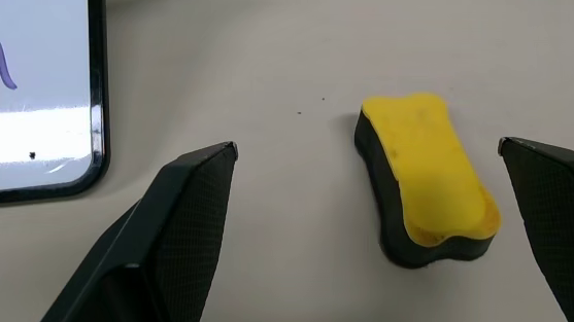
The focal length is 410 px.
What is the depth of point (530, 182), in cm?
9.0
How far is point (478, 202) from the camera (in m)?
0.137
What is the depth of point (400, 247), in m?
0.137
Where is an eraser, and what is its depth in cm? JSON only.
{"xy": [429, 172], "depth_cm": 14.5}
